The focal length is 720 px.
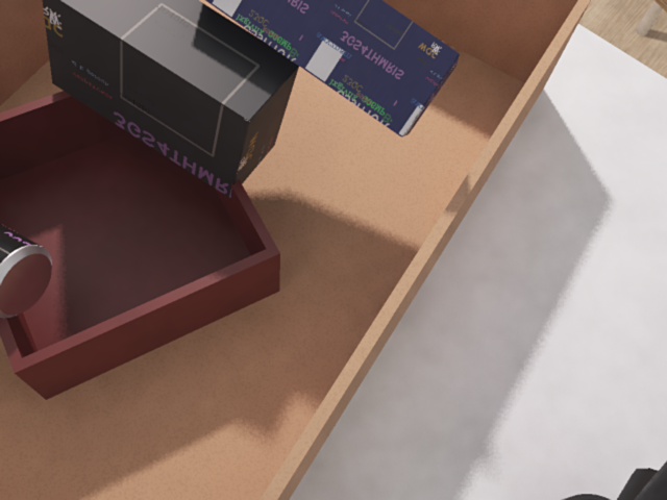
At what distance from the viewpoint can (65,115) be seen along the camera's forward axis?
1.862 ft

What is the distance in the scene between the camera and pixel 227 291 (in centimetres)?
52.0

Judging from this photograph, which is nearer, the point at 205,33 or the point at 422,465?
the point at 205,33

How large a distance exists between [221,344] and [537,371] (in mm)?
246

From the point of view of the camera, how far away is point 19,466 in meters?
0.503

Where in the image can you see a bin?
(118, 245)

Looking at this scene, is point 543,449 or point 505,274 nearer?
point 543,449

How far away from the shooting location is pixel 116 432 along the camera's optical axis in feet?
1.697

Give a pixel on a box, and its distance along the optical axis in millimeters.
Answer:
[174,79], 472 millimeters

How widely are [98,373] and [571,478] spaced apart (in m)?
0.357

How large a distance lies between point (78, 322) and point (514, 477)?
345 millimetres

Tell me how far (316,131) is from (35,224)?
0.247 metres

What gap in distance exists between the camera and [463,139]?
2.131 feet

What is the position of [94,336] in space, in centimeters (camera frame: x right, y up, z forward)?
(-15.7, -5.7, 47.3)

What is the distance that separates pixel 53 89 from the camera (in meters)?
0.640

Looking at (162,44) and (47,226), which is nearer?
(162,44)

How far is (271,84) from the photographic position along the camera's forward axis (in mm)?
483

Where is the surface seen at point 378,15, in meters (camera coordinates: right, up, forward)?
(0.029, 0.149, 0.457)

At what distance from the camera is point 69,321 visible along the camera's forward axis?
21.54 inches
